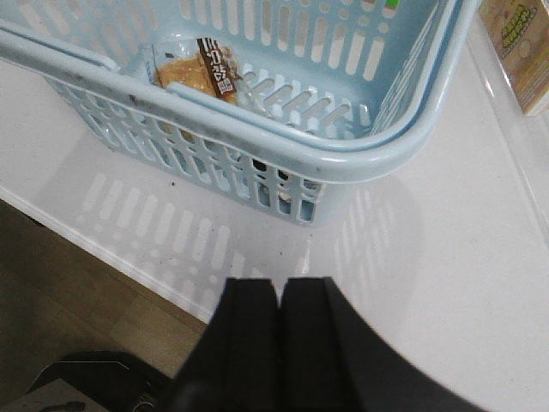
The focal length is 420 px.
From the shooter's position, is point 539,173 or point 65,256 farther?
point 65,256

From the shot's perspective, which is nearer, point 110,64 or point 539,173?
point 110,64

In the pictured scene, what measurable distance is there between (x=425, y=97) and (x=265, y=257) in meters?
0.206

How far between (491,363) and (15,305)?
1.251 metres

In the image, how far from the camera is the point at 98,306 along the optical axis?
1.189 meters

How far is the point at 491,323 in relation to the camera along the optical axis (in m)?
0.357

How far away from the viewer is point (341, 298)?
9.9 cm

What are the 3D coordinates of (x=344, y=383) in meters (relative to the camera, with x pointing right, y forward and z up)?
(0.013, 0.073, -0.032)

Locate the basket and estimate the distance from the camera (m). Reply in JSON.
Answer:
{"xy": [283, 146], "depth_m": 0.217}

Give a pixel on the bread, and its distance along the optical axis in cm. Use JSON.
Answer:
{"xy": [193, 72], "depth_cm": 39.4}

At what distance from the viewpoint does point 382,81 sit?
414 millimetres

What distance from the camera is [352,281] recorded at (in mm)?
372

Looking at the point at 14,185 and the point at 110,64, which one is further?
the point at 14,185

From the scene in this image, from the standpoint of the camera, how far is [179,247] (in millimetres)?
385

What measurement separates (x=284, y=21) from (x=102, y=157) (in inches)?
8.97

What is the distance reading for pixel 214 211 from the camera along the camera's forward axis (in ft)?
1.313

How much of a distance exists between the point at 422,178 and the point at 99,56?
12.12 inches

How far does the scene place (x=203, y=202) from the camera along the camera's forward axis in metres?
0.404

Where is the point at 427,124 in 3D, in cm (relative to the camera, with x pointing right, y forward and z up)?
(8.1, 22.1, 3.7)
